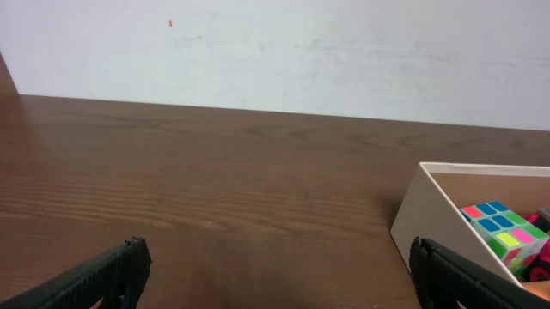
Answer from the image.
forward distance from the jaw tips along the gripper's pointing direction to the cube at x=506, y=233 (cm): 13.0
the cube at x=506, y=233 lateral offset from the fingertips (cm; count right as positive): +21.6
